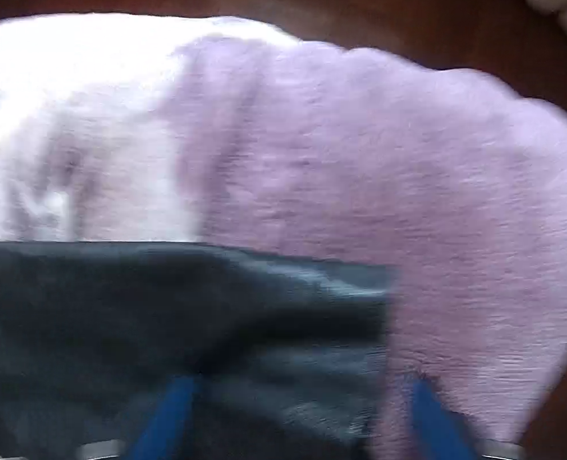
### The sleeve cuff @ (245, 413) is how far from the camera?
0.114 m

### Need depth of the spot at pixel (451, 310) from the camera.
0.122 m

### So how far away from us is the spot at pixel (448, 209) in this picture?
0.123 m

